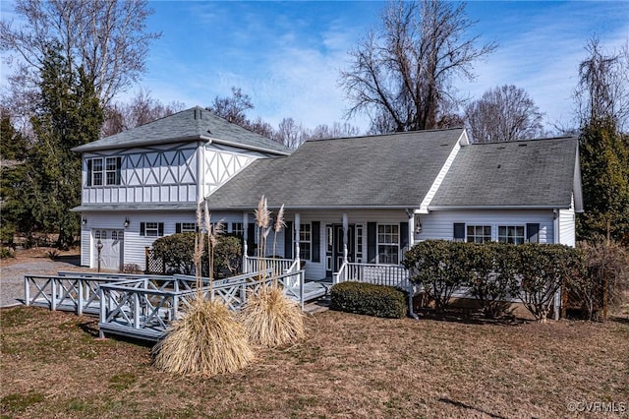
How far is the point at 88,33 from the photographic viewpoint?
31.2 m

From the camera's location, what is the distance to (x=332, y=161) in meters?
18.1

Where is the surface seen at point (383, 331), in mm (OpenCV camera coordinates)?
(1571, 2775, 10062)

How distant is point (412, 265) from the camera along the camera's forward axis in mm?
11672

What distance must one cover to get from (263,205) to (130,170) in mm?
13676

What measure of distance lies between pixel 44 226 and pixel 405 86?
2491 centimetres

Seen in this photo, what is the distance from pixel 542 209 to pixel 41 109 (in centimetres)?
2864

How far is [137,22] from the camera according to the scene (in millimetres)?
32906

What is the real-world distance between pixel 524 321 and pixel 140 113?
1761 inches

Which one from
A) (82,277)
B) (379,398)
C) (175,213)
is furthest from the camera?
(175,213)

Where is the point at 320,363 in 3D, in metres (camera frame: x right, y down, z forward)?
(0.11, 2.71, 7.80)

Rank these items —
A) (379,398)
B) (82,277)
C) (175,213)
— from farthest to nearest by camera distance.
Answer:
(175,213) > (82,277) > (379,398)

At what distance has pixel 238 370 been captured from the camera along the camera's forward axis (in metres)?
7.38

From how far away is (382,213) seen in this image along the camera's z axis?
14.5 m

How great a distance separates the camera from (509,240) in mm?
12641

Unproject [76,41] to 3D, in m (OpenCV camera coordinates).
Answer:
(-16.51, -11.61, 30.73)

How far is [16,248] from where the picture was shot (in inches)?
1083

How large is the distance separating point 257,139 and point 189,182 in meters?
5.39

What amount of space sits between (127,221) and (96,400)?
15.3 metres

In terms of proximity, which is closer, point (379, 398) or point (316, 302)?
point (379, 398)

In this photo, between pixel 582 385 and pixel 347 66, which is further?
pixel 347 66

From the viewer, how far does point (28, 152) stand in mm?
27406

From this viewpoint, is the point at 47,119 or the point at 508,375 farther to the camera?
the point at 47,119
